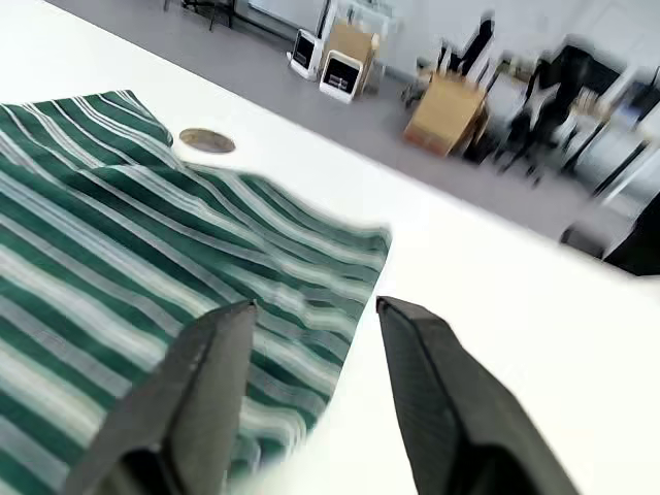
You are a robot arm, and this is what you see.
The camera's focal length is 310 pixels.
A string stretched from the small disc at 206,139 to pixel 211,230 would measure 139 mm.
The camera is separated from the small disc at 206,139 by 311 mm.
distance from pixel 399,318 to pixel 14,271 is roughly 194 mm
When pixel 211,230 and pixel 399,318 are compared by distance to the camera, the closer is pixel 399,318.
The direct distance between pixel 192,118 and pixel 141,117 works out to 50 mm.
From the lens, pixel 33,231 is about 177 mm away.
